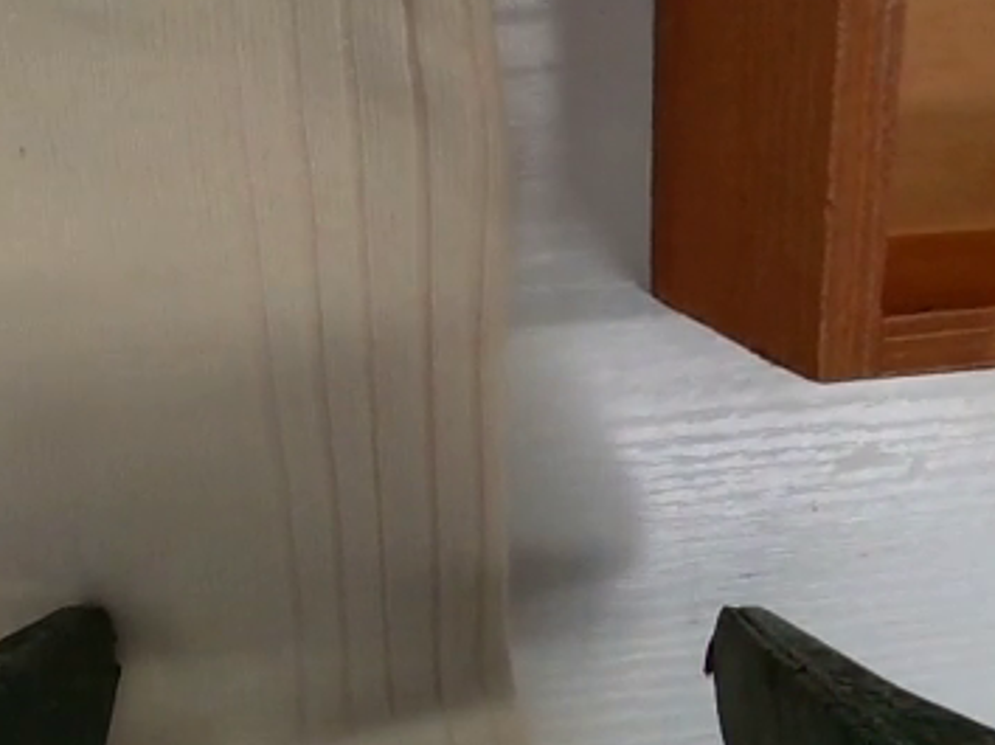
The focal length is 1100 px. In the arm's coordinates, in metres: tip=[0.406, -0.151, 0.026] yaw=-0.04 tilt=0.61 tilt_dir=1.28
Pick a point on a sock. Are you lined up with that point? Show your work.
Sock: at (144, 82)
Spot straight below the gripper: (405, 606)
Gap right in the picture: about -0.030 m
Gap up in the picture: about 0.069 m
Picture right, in the arm's axes = (cos(yaw), sin(yaw)) = (cos(-0.04), sin(-0.04)) = (0.999, -0.040)
Picture up, in the arm's axes = (-sin(yaw), cos(yaw)) = (0.040, 0.999)
Move = gap right * picture right + gap up * picture up = -0.030 * (0.999, -0.040) + 0.069 * (0.040, 0.999) = (-0.027, 0.070) m
Goal = tip + move = (0.406, -0.151) + (-0.027, 0.070) = (0.379, -0.081) m
Distance to move = sqrt((-0.027)^2 + 0.070^2) = 0.075 m
Lined up (within 0.02 m)? 0.075 >= 0.02, so no
